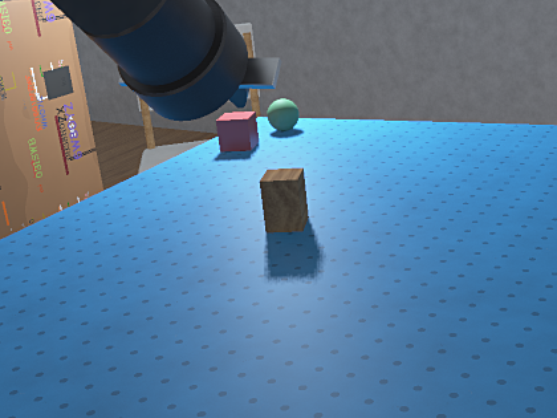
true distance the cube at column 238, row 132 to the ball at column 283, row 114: 84 millimetres
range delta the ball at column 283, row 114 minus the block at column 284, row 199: 334 millimetres
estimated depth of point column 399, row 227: 680 millimetres
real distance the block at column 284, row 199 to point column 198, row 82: 194 millimetres
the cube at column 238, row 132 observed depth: 969 millimetres
